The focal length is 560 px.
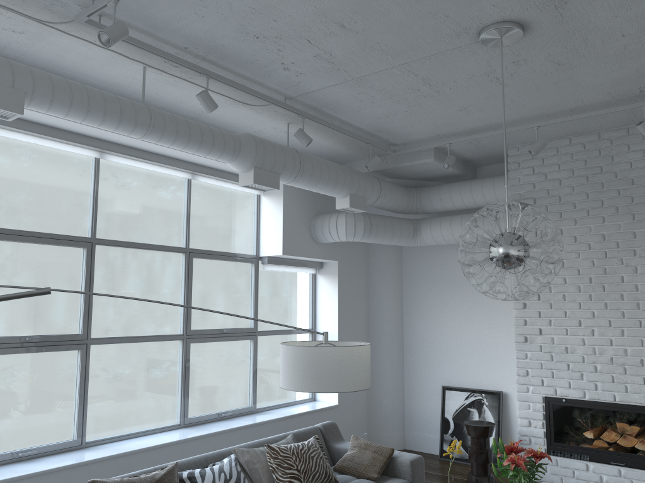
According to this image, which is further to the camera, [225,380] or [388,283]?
[225,380]

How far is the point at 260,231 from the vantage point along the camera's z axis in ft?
18.9

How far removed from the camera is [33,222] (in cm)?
1936

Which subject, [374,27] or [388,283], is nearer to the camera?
[374,27]

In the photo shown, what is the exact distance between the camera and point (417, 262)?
6.67 metres

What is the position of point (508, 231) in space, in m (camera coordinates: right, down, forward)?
(0.94, -0.05, 2.84)

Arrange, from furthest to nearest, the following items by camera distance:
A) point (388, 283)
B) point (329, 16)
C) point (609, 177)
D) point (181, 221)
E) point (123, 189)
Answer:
point (181, 221), point (123, 189), point (388, 283), point (609, 177), point (329, 16)

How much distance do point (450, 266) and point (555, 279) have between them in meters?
1.46

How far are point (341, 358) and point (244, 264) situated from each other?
80.8 feet

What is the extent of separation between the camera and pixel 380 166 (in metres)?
5.86

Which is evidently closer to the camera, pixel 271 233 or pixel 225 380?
pixel 271 233

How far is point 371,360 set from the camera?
6594 mm

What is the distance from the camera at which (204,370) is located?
24.3 m

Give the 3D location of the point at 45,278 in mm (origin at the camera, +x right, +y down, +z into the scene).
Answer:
(-9617, 1277, 19361)

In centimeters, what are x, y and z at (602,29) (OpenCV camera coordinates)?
(160, -121, 319)

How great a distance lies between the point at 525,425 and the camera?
514 centimetres

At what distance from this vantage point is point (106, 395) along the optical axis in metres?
20.6

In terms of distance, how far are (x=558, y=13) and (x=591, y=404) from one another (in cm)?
337

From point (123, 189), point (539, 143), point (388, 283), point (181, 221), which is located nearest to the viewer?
point (539, 143)

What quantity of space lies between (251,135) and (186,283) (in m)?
1.53

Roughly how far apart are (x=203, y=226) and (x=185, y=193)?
720 centimetres

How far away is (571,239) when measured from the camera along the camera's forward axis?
5051 millimetres

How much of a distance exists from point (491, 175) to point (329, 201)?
1820 millimetres
